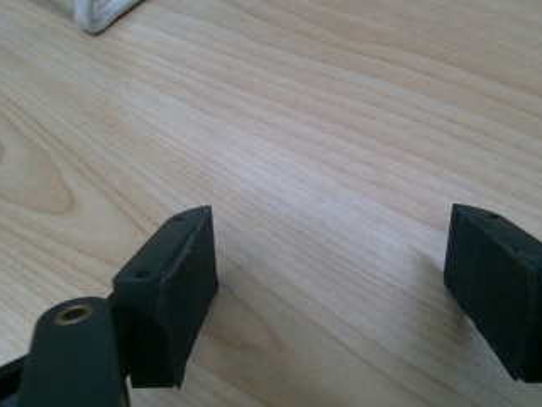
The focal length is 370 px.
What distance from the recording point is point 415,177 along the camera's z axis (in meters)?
0.12

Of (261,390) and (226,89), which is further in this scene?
(226,89)

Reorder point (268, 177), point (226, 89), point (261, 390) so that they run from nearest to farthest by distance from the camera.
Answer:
point (261, 390) < point (268, 177) < point (226, 89)

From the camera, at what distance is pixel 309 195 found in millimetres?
122

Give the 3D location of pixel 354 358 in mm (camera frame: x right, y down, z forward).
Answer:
(22, 41, 96)

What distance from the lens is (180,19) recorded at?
0.17 metres

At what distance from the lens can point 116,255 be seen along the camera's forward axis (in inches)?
4.56

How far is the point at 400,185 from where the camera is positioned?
0.398 ft

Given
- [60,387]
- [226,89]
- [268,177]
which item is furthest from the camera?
[226,89]

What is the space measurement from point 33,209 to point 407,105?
13.7cm

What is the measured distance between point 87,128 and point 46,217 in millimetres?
38

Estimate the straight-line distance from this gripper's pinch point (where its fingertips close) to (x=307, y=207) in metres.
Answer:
0.01

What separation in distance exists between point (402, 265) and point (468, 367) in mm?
31

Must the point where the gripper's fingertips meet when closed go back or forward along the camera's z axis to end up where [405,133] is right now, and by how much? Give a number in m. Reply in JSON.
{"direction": "forward", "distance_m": 0.021}

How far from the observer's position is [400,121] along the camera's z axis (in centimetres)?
13.5

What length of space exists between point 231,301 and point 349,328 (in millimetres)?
34

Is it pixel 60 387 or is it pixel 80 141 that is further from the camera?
pixel 80 141

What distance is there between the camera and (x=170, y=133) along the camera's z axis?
139mm

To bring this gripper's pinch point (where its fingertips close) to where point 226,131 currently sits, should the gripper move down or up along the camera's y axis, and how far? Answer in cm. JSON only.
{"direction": "up", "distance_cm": 3.5}

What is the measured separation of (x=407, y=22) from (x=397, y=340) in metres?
0.14

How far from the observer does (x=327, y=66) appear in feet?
0.50

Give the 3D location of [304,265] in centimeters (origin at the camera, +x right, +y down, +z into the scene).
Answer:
(1.0, 1.9, 11.0)

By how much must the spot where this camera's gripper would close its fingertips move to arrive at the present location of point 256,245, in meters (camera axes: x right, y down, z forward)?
(-0.022, 0.004, 0.003)

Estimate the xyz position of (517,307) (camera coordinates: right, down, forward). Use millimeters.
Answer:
(45, 19, 63)

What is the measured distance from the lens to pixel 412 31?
16.1cm

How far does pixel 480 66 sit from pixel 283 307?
5.07 inches

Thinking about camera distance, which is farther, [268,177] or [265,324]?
[268,177]
